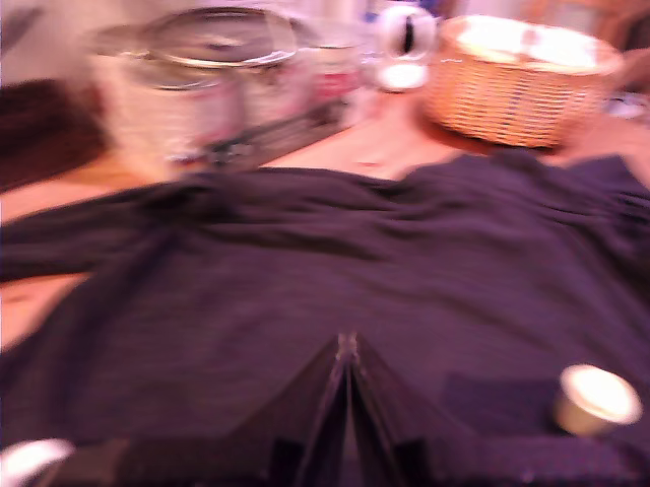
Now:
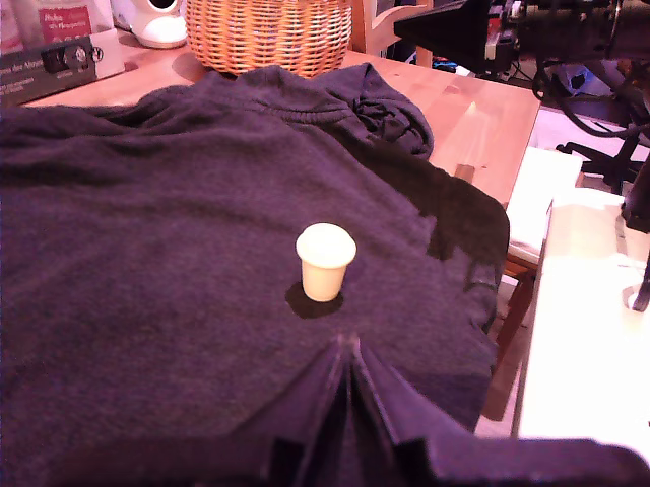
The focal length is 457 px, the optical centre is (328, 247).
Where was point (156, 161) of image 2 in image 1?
[415, 245]
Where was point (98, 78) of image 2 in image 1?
[343, 128]
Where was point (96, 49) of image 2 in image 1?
[347, 104]
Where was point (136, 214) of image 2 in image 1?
[400, 299]
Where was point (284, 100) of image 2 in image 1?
[537, 194]
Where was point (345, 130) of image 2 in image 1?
[602, 238]
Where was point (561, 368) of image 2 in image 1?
out of view
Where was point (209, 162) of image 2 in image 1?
[462, 253]
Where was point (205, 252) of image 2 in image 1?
[464, 353]
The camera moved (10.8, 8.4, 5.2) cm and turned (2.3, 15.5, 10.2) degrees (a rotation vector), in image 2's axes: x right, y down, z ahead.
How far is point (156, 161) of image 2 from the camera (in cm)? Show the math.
Match in image 1: (415, 245)
Lens distortion: small
Corrected for the turn = (415, 245) rotated by (-2.3, -15.5, -10.2) degrees = (291, 259)
Disparity in x = 291 - 156 = 135 px
Pixels from centre = 291 - 328 = -37 px
Depth = (focal length · move right - pixels from centre · move ahead) / disparity = (457 · 10.8 - (-37) · 5.2) / 135 = (4935.6 - (-192.4)) / 135 = 5128 / 135 = 38.0 cm
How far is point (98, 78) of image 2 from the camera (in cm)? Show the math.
Match in image 1: (343, 128)
Lens distortion: small
Corrected for the turn = (343, 128) rotated by (-2.3, -15.5, -10.2) degrees = (198, 154)
Disparity in x = 198 - 98 = 100 px
Pixels from centre = 198 - 328 = -130 px
Depth = (focal length · move right - pixels from centre · move ahead) / disparity = (457 · 10.8 - (-130) · 5.2) / 100 = (4935.6 - (-676)) / 100 = 5611.6 / 100 = 56.1 cm
